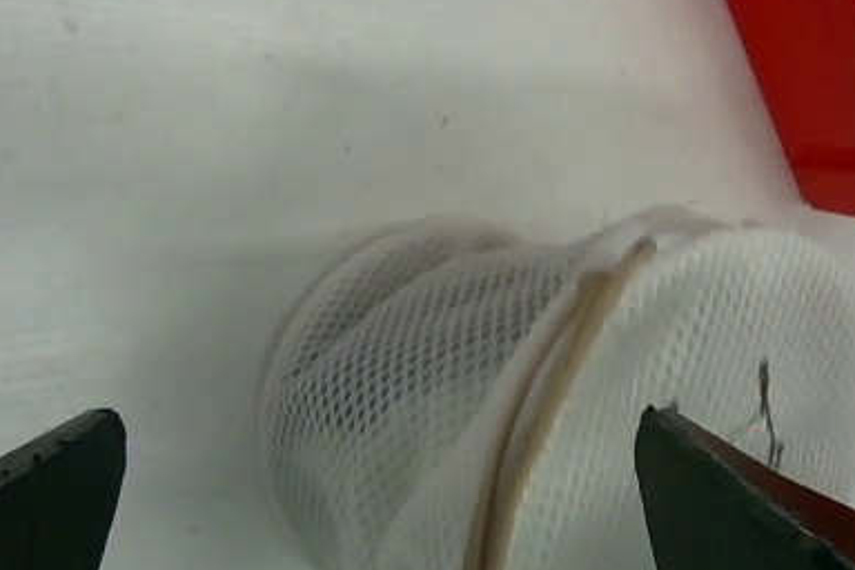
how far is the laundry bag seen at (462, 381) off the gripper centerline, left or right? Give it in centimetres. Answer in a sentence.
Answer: In the left-right direction, the laundry bag is displaced from the claw by 1.5 cm right.
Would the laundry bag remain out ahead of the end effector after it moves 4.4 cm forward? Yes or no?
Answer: yes
